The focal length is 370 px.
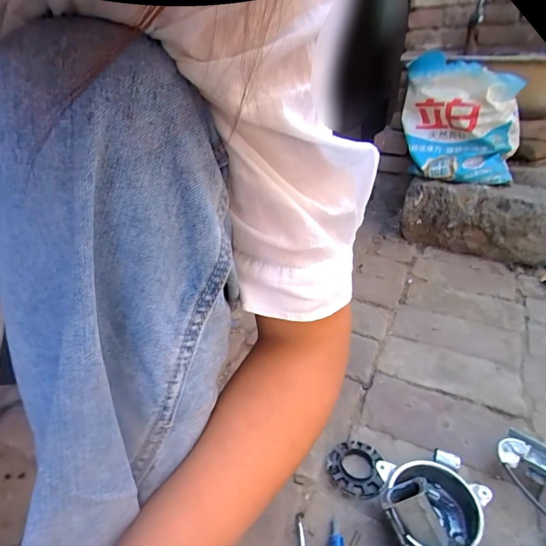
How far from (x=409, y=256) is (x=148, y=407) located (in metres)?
0.99

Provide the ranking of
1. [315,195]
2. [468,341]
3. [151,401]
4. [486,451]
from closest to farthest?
[151,401] < [315,195] < [486,451] < [468,341]

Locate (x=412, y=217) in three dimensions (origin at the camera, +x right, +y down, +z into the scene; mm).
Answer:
(408, -162, 1090)

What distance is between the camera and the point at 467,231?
103.8 centimetres

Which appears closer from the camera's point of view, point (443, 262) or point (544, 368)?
point (544, 368)

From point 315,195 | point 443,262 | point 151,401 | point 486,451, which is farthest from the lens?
point 443,262

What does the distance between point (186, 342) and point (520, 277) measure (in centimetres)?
106.7

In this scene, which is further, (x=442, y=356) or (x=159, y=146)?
(x=442, y=356)

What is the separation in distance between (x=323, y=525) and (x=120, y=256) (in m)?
0.44

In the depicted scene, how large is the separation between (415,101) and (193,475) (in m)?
1.18

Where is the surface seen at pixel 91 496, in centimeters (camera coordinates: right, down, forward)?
(-8.1, 10.0, 16.6)

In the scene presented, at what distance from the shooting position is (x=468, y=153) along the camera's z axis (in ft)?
3.52

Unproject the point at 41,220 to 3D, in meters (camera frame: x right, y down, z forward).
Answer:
(-0.091, -0.021, 0.147)

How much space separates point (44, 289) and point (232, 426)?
133mm

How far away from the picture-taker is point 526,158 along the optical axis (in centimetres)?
118.3

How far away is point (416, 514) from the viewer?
408 mm

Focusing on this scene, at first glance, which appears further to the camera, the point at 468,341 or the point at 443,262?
the point at 443,262

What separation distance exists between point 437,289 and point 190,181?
0.91 meters

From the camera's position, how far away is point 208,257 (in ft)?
0.56

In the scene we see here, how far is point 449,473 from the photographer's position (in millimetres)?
455

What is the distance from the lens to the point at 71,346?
5.59 inches

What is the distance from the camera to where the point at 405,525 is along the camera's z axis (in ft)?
1.35

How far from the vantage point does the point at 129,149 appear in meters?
0.15
